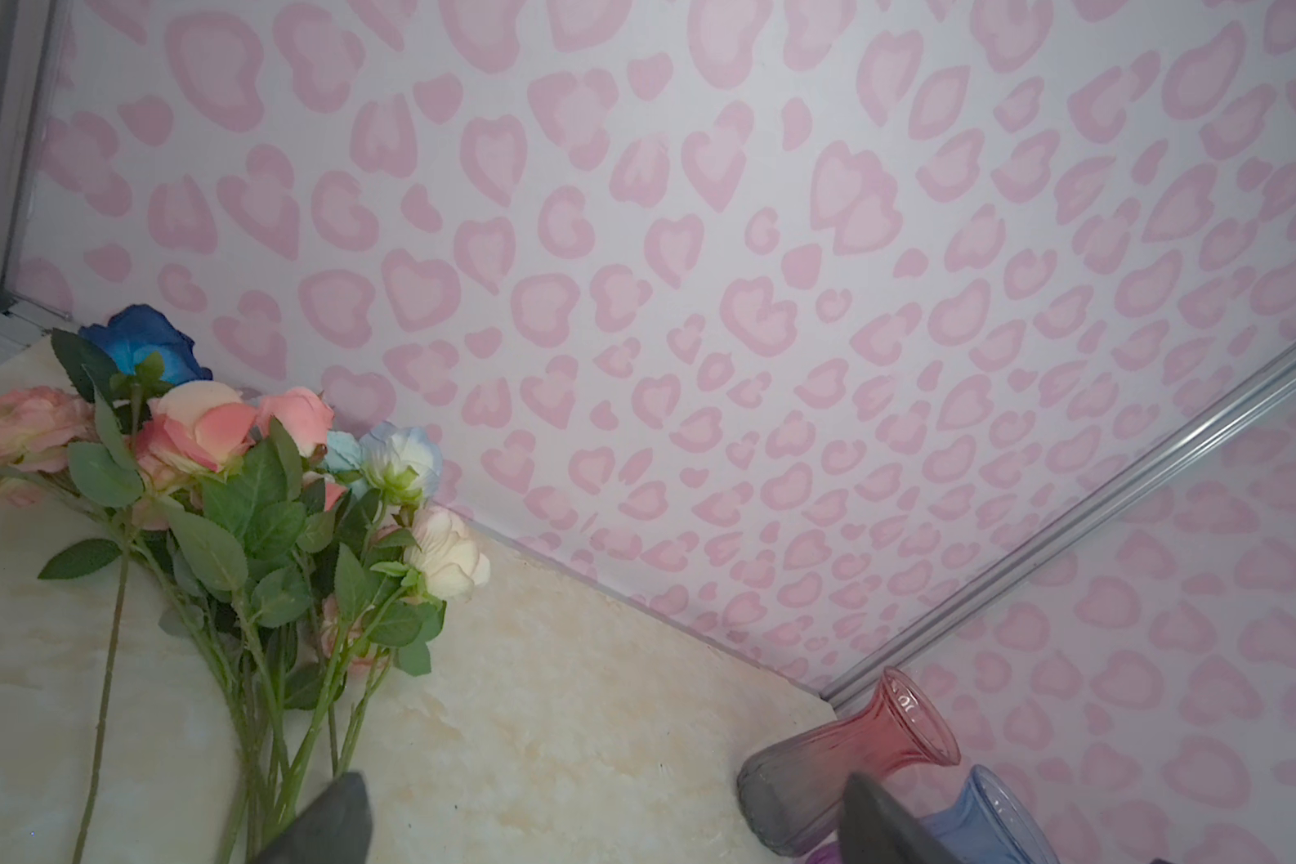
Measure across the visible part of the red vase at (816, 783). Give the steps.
Actual span ~ 22.8 cm
Edges: (750, 826), (934, 708)
Span in pixels = sqrt((934 - 750)**2 + (826 - 708)**2) = 219 px
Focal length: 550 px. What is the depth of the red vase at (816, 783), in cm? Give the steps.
Depth = focal length * actual span / span in pixels = 550 * 22.8 / 219 = 57.3 cm
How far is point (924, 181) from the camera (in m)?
0.540
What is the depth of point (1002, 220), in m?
0.570
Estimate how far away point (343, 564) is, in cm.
40.2
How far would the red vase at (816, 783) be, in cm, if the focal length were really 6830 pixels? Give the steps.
Depth = focal length * actual span / span in pixels = 6830 * 22.8 / 219 = 711.1 cm
